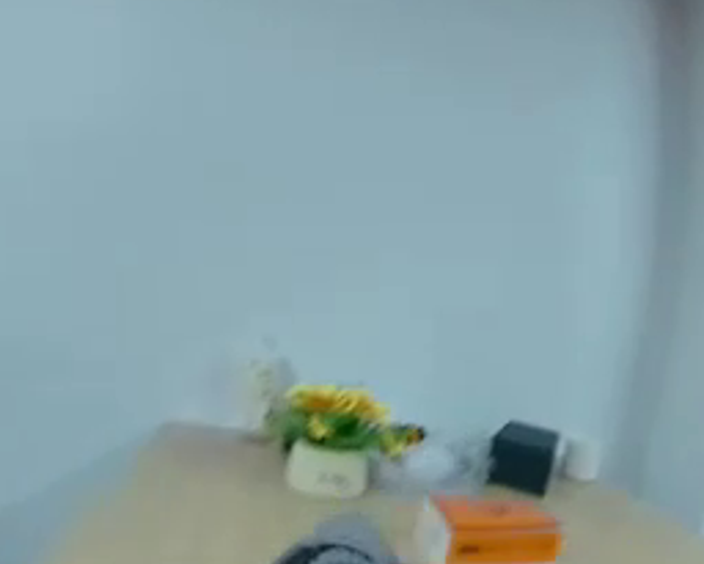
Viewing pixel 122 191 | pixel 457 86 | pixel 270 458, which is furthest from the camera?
pixel 457 86

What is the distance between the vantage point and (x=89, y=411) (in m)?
0.787

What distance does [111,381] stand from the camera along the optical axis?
0.801 meters

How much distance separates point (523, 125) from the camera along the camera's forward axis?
3.269ft

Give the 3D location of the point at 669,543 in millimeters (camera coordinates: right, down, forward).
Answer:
(536, 414, 488)

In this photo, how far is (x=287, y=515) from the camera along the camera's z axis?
494 mm

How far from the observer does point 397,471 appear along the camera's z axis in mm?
682

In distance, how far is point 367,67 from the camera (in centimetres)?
93.4

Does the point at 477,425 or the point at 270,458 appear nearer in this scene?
the point at 270,458

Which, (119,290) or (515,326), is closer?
(119,290)

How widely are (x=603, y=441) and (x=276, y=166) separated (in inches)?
43.38

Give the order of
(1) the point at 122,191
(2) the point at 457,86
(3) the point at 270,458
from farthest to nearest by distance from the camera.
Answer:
(2) the point at 457,86
(1) the point at 122,191
(3) the point at 270,458

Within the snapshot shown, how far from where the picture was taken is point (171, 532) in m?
0.407

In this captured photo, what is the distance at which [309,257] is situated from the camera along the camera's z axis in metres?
0.890

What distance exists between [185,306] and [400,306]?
1.500 ft

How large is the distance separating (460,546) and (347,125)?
0.840 metres

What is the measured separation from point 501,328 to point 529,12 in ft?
2.850

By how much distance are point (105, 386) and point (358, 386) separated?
549 mm

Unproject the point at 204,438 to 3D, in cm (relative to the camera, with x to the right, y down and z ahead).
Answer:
(-29.2, 29.6, 74.8)

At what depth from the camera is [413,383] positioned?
908 millimetres

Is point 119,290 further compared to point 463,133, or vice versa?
point 463,133

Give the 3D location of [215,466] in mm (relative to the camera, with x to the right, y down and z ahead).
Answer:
(-232, 298, 628)

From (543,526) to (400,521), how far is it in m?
0.207
